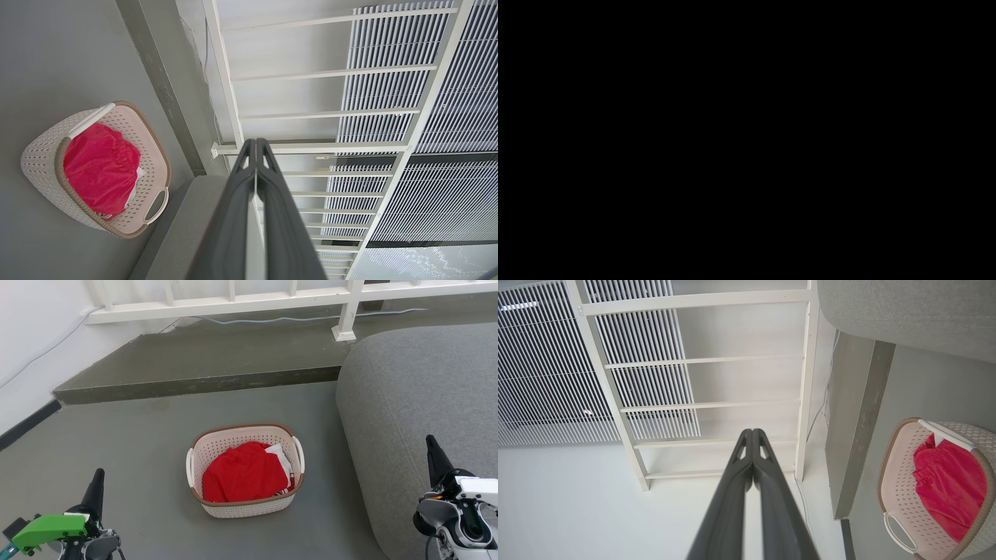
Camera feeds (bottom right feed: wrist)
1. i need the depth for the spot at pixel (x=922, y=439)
Depth: 0.447 meters.
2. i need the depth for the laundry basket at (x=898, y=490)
Depth: 0.501 meters.
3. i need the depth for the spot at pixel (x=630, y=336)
Depth: 0.737 meters.
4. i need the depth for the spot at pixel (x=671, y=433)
Depth: 0.945 meters.
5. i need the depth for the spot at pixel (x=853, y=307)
Depth: 0.276 meters.
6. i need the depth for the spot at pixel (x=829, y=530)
Depth: 0.959 meters.
